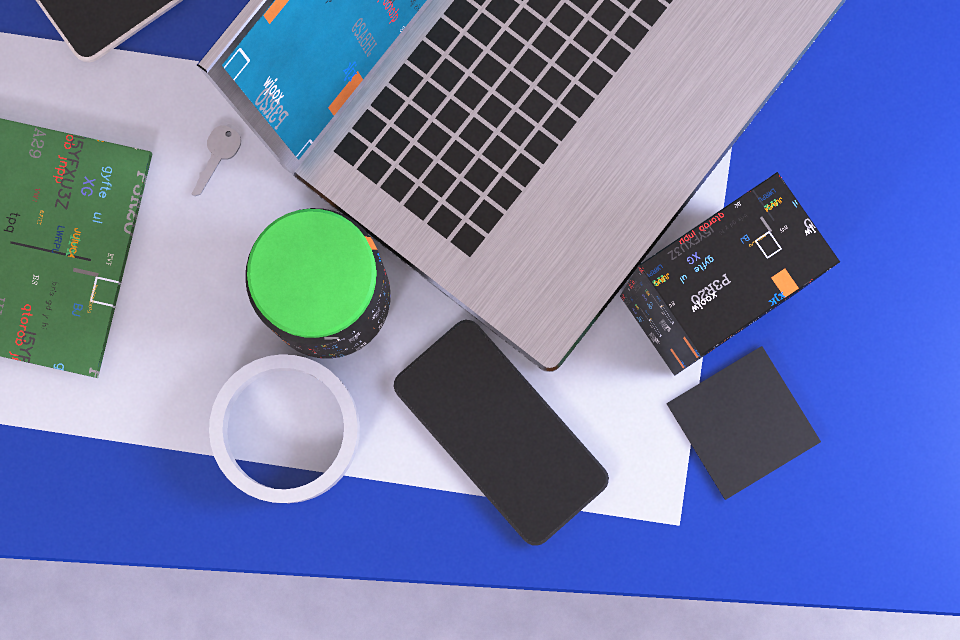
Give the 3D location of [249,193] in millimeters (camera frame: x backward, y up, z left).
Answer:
(-1270, 82, 149)

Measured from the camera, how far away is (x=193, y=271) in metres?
1.26

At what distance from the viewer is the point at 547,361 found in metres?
1.25

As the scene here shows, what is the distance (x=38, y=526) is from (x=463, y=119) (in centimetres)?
37.4

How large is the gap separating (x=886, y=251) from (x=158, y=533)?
49.9cm

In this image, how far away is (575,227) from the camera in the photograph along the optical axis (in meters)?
1.25

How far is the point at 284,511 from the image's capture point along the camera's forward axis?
4.104ft

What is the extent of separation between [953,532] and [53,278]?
594 millimetres

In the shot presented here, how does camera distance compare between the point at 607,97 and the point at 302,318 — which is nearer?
the point at 302,318

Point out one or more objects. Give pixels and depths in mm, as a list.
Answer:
- jar [318, 283]: 1135 mm
- key [218, 153]: 1269 mm

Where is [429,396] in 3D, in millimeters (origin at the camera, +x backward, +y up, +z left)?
(-1248, -48, 32)

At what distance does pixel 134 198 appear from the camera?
126.0 centimetres

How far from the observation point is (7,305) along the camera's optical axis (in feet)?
4.11

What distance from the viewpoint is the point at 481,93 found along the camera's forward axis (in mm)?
1263

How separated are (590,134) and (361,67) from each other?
15.2 cm

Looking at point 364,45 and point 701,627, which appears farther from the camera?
point 701,627

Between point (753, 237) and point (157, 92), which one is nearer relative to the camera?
point (753, 237)

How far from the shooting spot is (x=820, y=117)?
127.6 centimetres
